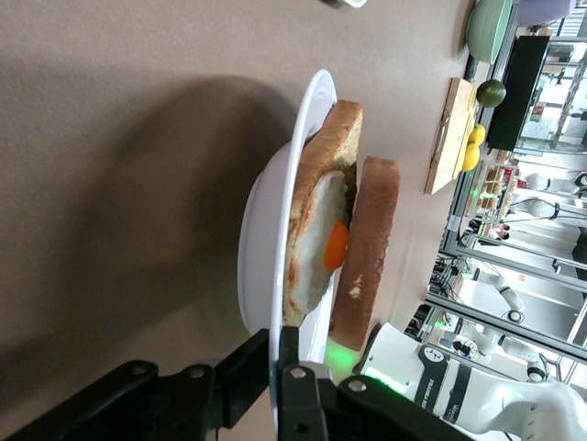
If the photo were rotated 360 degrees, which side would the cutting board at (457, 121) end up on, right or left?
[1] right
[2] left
[1]
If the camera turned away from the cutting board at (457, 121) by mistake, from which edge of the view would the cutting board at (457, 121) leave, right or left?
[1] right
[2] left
[1]
